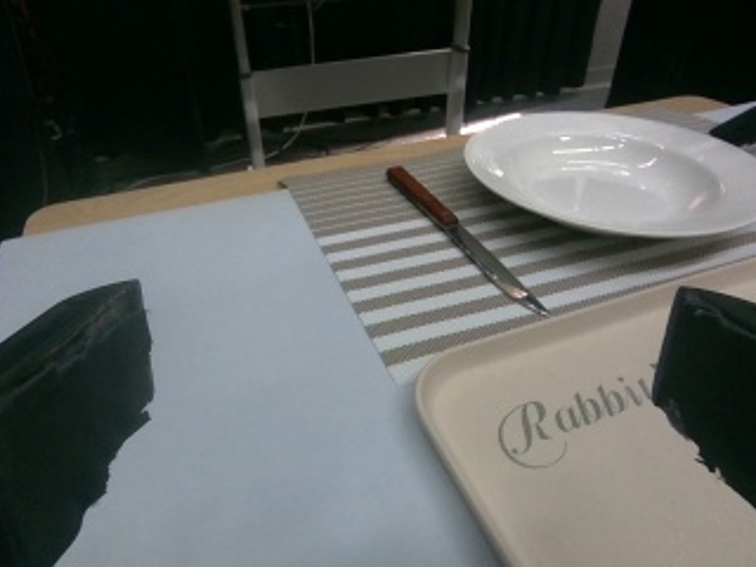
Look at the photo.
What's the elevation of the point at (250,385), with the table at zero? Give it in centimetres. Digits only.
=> 0.0
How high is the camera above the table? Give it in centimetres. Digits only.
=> 19.7
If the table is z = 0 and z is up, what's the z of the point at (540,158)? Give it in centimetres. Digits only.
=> 1.5
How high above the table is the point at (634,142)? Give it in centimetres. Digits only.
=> 2.4
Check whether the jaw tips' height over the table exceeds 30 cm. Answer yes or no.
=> No
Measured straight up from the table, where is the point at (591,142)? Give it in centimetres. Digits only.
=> 2.1
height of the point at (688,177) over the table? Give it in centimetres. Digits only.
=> 1.7
